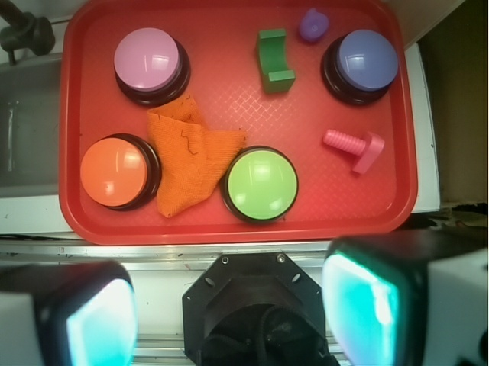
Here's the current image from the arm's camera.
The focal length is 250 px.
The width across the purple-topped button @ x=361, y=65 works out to 3 inches.
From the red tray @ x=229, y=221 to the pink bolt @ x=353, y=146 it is 6 inches.
